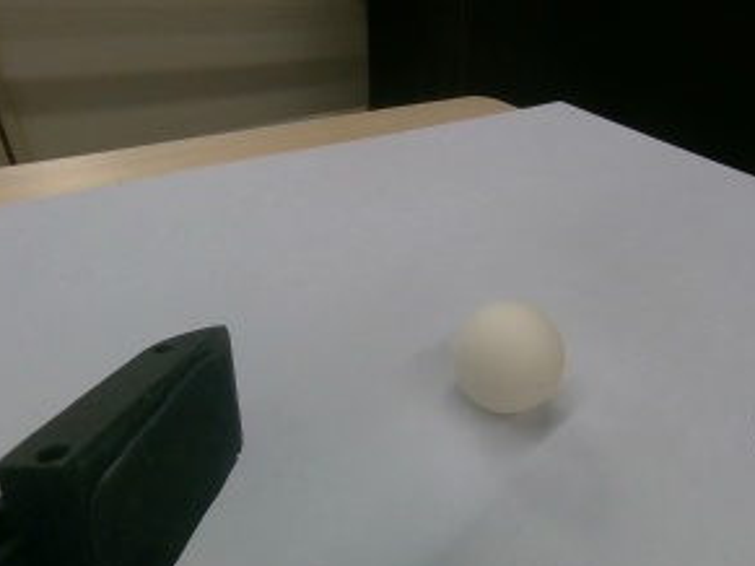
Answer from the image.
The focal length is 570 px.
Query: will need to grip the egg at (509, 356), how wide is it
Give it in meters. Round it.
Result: 0.04 m
